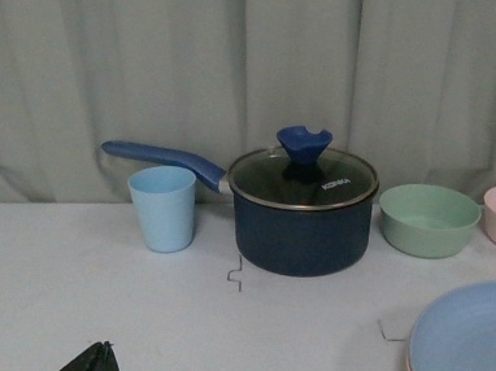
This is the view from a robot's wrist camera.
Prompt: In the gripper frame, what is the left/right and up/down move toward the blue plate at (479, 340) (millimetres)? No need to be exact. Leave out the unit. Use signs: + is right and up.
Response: (178, -238)

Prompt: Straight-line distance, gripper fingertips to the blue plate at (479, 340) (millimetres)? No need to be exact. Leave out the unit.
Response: 404

